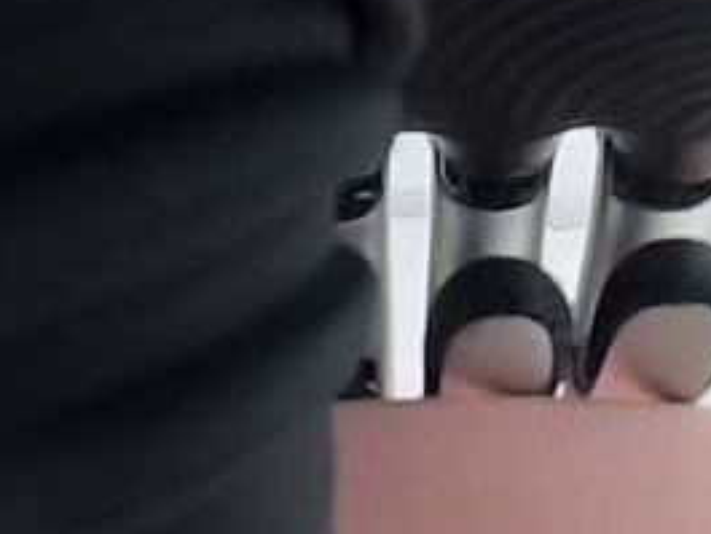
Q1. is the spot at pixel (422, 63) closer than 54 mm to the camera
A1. no

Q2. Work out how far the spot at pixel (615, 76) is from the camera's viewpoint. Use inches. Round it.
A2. 3 in

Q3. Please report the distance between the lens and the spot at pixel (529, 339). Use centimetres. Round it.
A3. 12 cm

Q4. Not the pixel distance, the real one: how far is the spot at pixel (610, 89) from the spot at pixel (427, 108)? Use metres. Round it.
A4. 0.02 m

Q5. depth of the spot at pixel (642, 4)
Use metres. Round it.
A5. 0.08 m

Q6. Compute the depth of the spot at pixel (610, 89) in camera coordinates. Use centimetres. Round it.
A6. 9 cm

